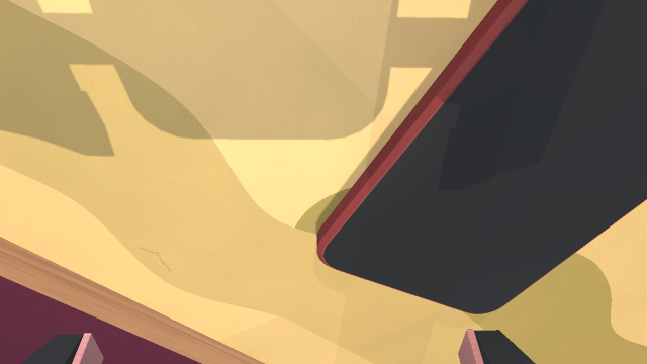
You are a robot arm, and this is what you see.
Along the approach direction, how far is the phone past the fingertips?
Answer:
4 cm.
pointing line of jaws within 3.5 cm of the point at column 369, row 42
(yes/no)
Answer:
No.
Give me the side offset to the phone, measured from the fingertips.
Answer:
Right: 6 cm.
